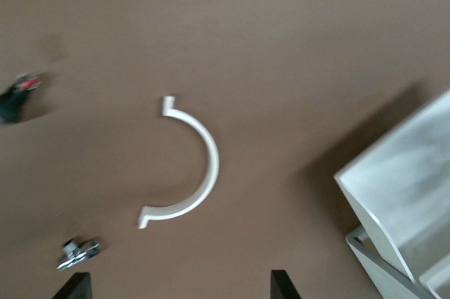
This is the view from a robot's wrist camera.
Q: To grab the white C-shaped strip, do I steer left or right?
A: It's left for the white C-shaped strip.
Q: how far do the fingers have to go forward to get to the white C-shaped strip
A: 279 mm along the approach axis.
